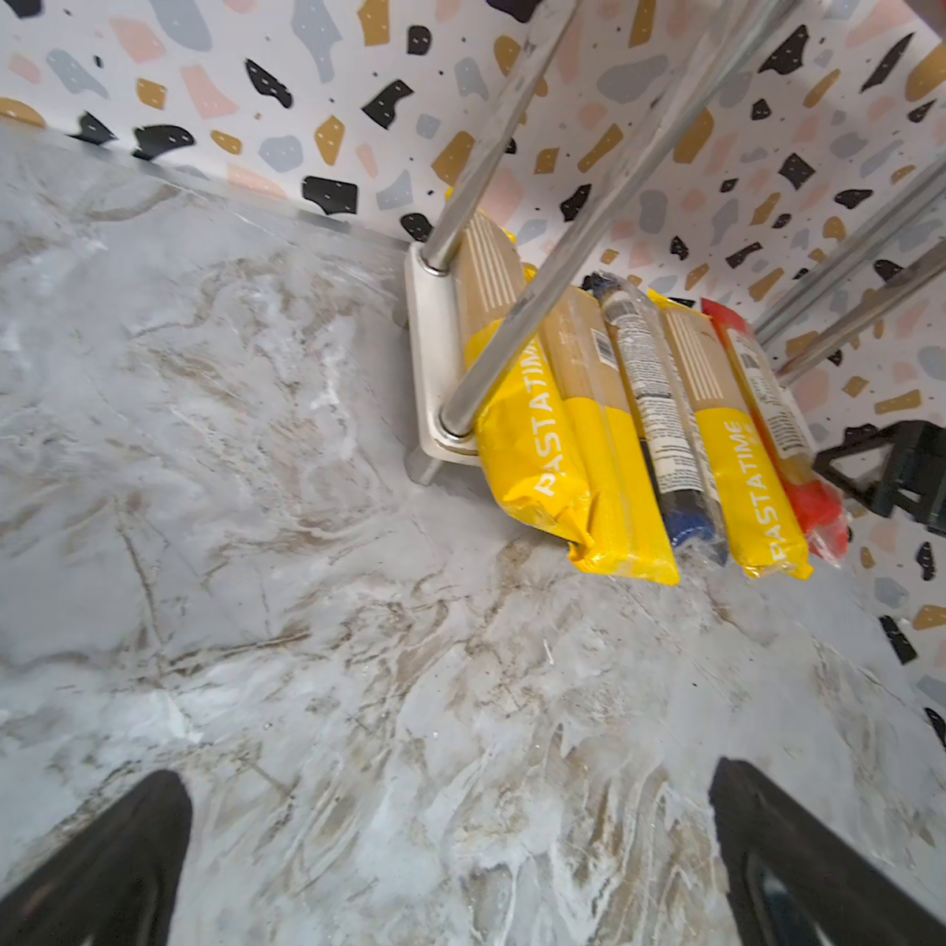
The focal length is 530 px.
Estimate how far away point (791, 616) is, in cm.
55.6
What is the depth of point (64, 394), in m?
0.330
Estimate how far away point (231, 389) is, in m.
0.383
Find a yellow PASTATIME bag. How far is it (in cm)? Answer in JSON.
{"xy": [769, 546], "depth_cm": 42.2}
